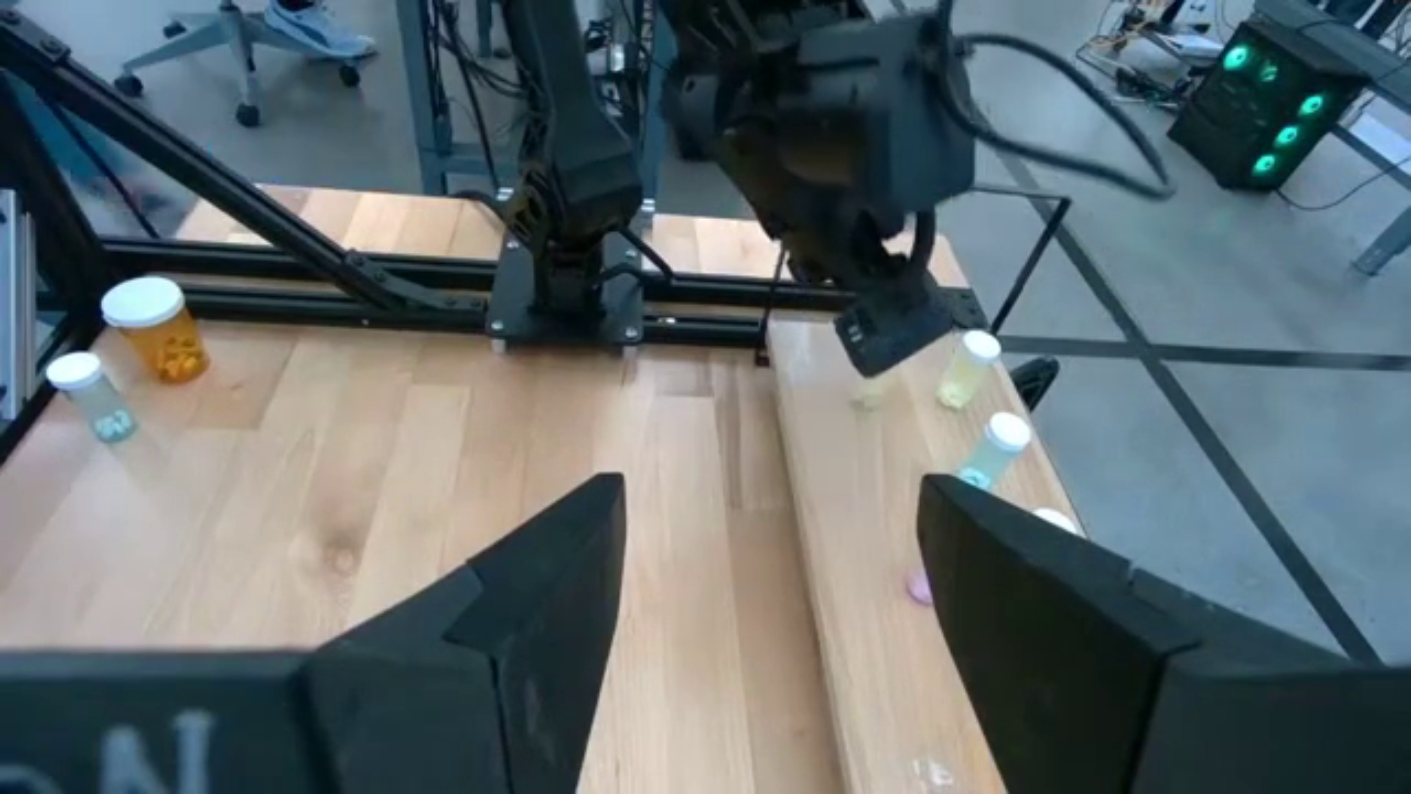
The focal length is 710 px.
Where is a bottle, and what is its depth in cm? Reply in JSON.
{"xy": [977, 351], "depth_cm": 50.3}
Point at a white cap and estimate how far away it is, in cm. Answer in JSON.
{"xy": [144, 301], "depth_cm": 47.7}
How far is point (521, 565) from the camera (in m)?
0.076
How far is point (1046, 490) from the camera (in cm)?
50.1
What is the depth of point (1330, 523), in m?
1.675
